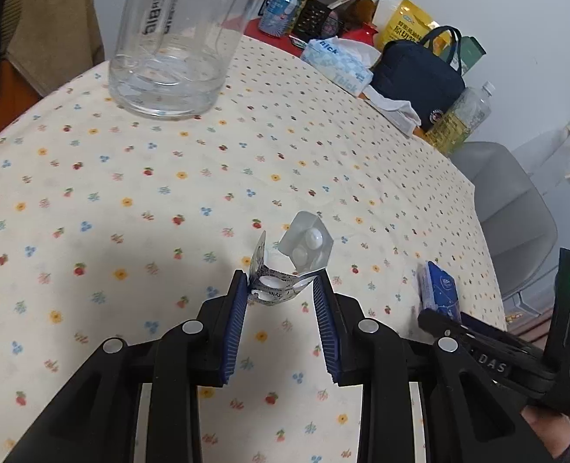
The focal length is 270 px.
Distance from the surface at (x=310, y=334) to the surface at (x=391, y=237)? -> ~14.6 cm.
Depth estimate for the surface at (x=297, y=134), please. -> ~28.4 cm.
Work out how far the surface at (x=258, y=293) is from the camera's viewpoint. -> ~13.2 cm.
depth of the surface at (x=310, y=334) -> ~16.6 cm.
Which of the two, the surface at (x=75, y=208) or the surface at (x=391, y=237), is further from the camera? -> The surface at (x=391, y=237).
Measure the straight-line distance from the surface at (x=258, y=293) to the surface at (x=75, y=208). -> ~12.6 cm.
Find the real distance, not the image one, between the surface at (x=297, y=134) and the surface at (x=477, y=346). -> ~26.5 cm.
